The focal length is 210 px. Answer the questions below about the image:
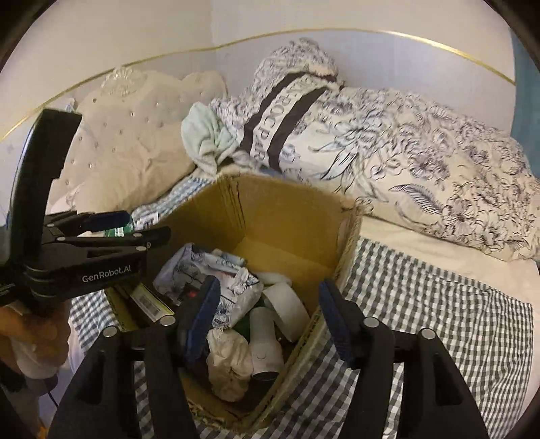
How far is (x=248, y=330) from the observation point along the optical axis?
25.5 cm

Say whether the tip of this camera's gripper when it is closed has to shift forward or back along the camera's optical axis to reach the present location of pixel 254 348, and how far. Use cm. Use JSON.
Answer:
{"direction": "forward", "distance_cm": 8.1}

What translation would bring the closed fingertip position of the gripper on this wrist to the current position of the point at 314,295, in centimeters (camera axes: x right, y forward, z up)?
(7.1, 18.8, -7.4)

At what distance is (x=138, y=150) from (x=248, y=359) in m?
0.751

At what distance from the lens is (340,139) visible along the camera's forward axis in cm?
41.2

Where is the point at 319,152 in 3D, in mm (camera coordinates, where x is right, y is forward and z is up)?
(108, 430, 164)

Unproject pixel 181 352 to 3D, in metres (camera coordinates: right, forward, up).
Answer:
(-0.034, 0.064, -0.048)

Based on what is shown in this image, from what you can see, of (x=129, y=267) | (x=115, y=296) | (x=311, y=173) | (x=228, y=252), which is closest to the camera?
(x=129, y=267)

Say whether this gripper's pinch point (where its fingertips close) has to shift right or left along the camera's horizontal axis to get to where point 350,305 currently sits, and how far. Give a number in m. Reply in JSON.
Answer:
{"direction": "right", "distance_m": 0.037}

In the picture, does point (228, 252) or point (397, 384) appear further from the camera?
point (228, 252)

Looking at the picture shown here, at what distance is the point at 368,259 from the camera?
358 mm

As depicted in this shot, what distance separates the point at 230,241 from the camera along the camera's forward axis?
39.2 cm

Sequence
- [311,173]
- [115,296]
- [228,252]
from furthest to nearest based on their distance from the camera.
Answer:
[311,173]
[228,252]
[115,296]

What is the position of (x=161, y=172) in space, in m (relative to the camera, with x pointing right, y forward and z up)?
(-0.342, 0.579, 0.173)

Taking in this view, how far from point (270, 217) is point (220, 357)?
238 mm

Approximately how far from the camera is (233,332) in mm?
208

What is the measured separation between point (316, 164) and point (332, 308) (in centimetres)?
39.3

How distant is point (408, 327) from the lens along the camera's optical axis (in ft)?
0.818

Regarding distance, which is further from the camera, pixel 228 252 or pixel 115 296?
pixel 228 252

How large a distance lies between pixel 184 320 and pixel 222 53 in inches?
72.86

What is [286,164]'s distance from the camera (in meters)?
0.482

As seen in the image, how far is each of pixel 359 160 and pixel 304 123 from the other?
152 millimetres

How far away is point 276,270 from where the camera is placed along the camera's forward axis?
36.1cm

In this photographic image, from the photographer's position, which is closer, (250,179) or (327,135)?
(250,179)

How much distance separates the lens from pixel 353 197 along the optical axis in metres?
0.432

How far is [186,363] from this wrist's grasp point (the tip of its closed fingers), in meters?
0.076

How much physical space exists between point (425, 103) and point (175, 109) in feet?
4.606
